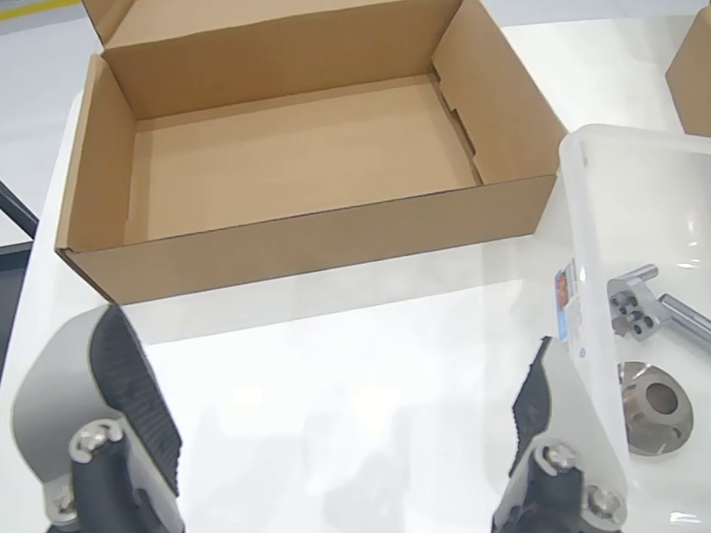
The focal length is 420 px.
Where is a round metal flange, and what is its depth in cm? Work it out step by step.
Pixel: (656, 405)
Edge pixels: (652, 365), (663, 454)
Size in the image = sqrt((663 - 652)^2 + (454 - 365)^2) = 90 px
Physical size: about 5.1 cm
Depth = focal length * physical size / size in the image = 420 * 5.1 / 90 = 23.8 cm
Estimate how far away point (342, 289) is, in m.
0.29
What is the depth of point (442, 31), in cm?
36.7
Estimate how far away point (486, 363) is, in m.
0.26
